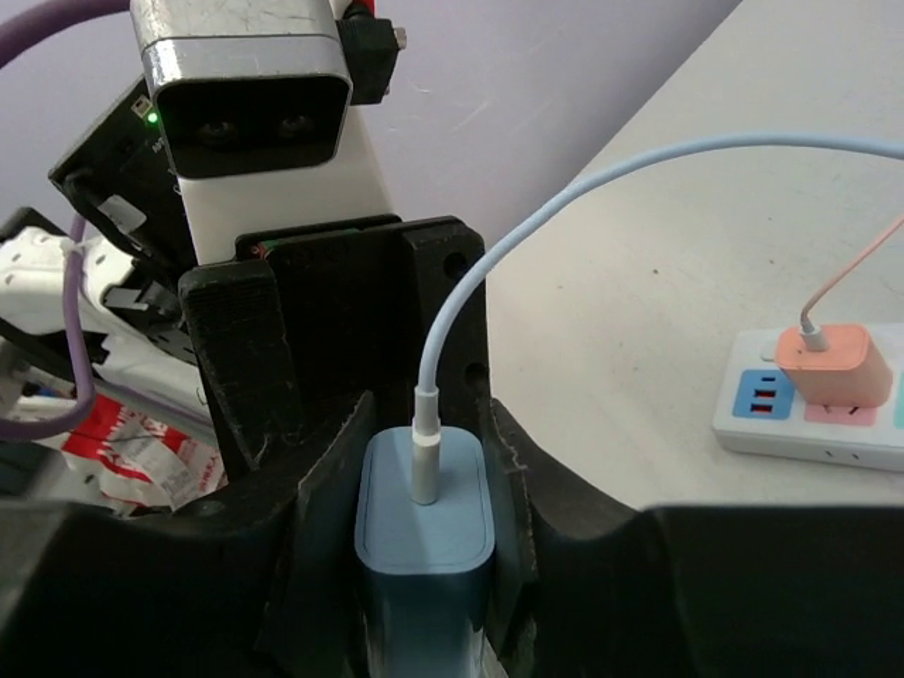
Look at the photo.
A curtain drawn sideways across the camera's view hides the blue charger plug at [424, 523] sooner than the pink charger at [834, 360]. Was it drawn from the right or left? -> left
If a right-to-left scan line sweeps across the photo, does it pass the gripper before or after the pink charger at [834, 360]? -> after
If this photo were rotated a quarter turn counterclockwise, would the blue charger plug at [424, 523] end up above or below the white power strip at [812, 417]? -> below
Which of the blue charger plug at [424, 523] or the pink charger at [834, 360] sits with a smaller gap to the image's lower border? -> the blue charger plug
